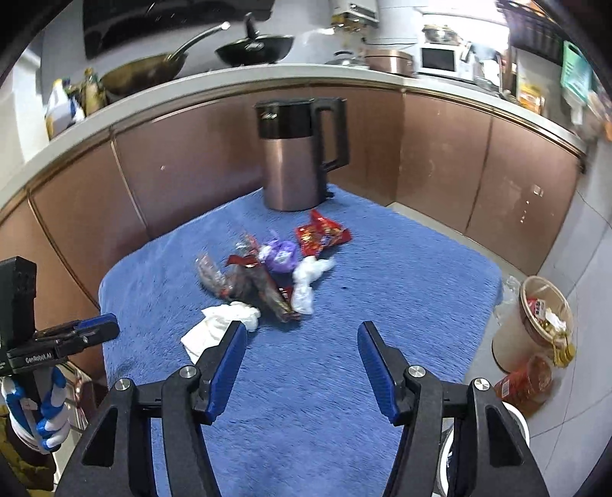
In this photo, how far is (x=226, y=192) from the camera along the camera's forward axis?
1.980 feet

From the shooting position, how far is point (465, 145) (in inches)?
29.04

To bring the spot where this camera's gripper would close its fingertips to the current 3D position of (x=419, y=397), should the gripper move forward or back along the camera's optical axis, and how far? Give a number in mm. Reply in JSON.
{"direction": "back", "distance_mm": 68}

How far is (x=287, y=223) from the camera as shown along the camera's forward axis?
0.460 meters

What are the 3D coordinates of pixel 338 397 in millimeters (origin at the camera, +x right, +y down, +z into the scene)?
(38, 134, 212)

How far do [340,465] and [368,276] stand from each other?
0.255m

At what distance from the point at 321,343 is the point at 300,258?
0.156m

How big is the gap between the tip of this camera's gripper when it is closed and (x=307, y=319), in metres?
0.163

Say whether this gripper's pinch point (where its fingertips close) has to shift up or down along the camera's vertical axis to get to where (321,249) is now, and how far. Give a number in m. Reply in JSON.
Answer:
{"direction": "up", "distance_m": 0.063}

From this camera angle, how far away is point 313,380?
0.229m

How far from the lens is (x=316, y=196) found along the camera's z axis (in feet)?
1.620

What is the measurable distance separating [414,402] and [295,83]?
748 millimetres

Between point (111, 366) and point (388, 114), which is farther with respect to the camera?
point (388, 114)

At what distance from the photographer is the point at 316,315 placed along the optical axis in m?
0.293

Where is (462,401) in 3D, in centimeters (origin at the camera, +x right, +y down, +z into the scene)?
(5.6, 4.8, 5.7)

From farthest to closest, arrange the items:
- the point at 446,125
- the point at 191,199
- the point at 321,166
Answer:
the point at 446,125 > the point at 191,199 > the point at 321,166

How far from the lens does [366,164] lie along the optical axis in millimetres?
921

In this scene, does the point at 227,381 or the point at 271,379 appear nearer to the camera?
the point at 227,381

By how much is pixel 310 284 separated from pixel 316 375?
0.442 ft

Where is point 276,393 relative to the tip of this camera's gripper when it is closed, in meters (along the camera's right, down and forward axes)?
(-0.028, 0.097, 0.091)

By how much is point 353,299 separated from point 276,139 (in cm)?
32.9

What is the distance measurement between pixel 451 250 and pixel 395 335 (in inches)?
8.66

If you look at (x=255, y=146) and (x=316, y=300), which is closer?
(x=316, y=300)

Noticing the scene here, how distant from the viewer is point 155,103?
13.60 inches

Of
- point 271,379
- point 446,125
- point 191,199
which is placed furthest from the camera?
point 446,125

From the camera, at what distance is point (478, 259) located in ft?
1.115

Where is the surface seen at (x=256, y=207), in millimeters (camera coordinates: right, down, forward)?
(-103, -135, 523)
